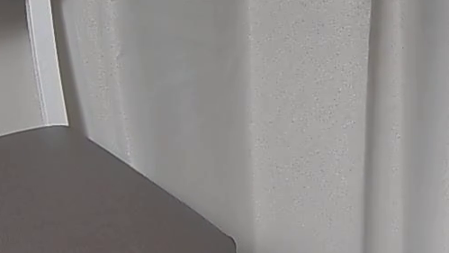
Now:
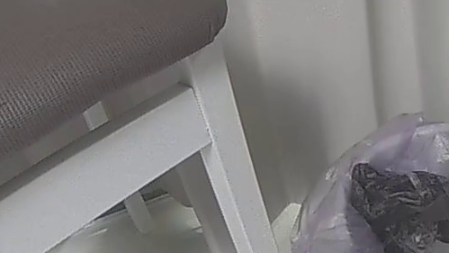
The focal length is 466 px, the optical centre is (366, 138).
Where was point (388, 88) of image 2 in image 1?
out of view
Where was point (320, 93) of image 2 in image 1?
out of view
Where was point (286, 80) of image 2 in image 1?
out of view
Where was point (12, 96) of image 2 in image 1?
out of view
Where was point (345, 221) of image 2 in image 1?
out of view
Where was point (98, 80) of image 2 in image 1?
out of view
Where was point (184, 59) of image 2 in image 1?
out of view
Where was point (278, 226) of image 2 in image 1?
out of view
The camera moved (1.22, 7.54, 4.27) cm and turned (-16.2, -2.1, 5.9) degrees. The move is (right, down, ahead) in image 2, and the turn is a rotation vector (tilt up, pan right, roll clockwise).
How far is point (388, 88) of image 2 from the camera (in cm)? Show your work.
Match in image 1: out of view, so can't triangulate
Estimated depth ≈ 59.6 cm
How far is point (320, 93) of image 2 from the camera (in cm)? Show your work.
Match in image 1: out of view, so can't triangulate
Estimated depth ≈ 56.0 cm
